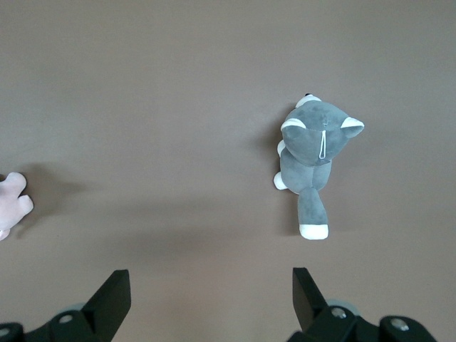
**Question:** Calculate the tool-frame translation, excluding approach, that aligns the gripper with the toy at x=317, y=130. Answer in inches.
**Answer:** 6.3 inches to the right; 3.7 inches up

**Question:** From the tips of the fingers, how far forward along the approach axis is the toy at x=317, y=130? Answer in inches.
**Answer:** 12.1 inches

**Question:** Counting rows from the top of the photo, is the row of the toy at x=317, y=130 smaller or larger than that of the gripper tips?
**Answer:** smaller

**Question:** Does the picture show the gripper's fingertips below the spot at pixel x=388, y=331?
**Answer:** no

